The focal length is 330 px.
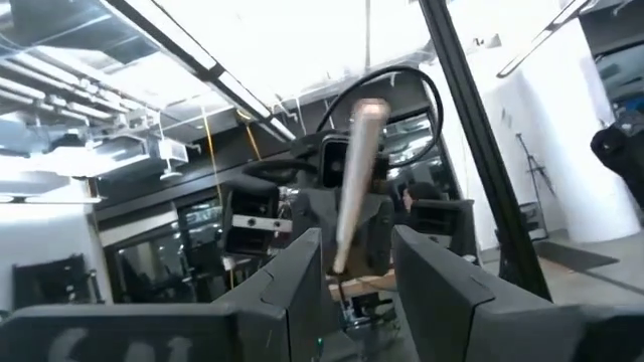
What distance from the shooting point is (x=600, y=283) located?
9.600 feet

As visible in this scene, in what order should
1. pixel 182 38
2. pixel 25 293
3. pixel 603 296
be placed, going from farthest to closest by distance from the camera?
pixel 25 293, pixel 603 296, pixel 182 38

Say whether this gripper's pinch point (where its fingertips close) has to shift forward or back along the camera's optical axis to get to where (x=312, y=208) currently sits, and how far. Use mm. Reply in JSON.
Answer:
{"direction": "forward", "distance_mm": 133}

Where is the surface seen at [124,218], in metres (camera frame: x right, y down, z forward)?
(-3.079, 0.523, 4.958)

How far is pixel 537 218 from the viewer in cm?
468.0

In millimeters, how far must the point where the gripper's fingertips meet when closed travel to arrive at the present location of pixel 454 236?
180

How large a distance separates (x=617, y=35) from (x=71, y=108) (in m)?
6.377

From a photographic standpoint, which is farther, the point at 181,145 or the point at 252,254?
the point at 181,145

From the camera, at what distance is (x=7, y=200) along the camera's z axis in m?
3.805

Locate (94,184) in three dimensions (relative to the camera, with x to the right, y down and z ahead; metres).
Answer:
(-3.524, -0.002, 4.923)

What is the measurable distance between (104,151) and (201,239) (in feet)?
5.926

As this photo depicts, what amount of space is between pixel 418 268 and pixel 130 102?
414.8cm

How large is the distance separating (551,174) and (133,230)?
6.068 m

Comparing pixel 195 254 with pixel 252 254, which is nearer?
pixel 252 254

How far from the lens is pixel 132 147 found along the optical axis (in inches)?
166.67

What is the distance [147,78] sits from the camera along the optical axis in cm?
334.0

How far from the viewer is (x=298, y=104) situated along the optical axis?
4.555 meters

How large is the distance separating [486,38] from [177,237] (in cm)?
529.3

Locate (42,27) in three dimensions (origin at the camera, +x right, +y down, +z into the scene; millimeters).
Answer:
(-1815, -1010, 2076)

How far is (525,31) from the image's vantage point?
387.7 centimetres

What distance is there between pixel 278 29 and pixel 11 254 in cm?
411.4

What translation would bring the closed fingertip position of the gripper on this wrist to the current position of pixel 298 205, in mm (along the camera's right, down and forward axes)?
(-31, -3, 142)

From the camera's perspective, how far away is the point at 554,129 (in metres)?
4.118

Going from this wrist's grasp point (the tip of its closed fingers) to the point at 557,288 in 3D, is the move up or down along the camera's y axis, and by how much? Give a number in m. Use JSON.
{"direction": "down", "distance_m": 0.973}

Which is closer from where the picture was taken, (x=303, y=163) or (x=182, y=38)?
(x=303, y=163)

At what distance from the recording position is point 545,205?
4573 millimetres

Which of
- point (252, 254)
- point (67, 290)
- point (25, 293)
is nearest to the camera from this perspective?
point (252, 254)
